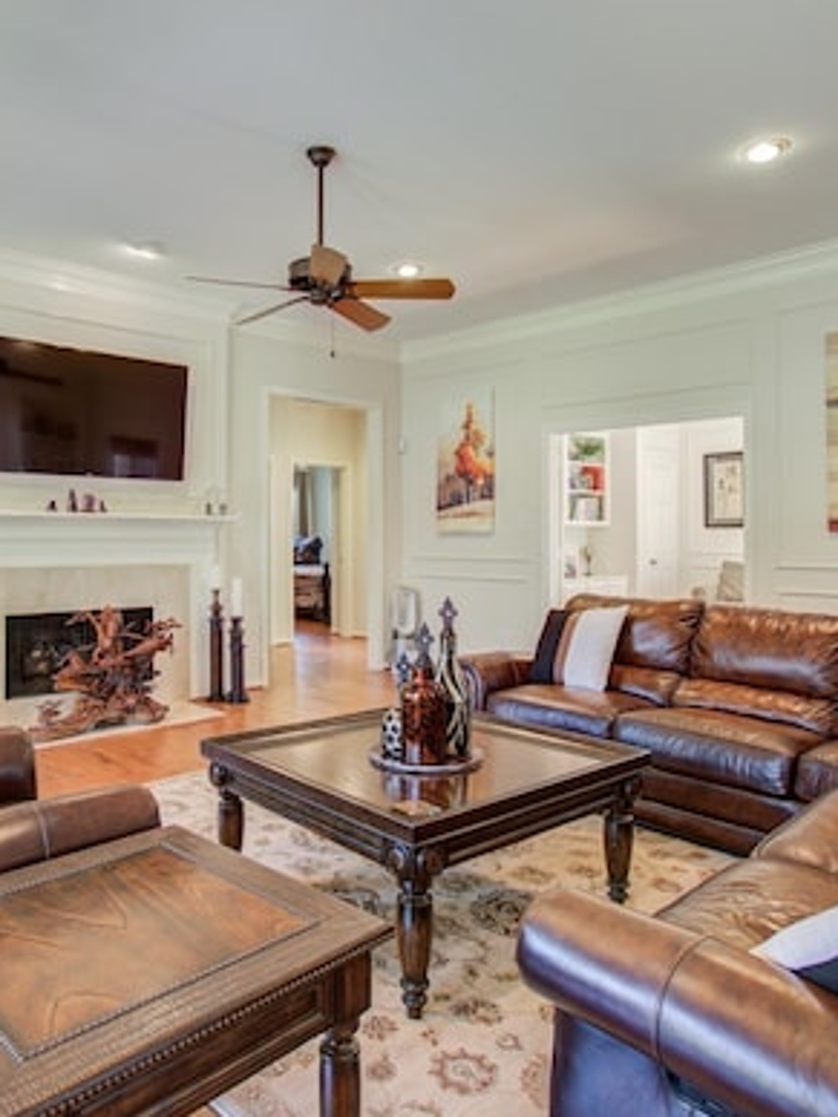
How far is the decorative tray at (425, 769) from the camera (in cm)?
261.1
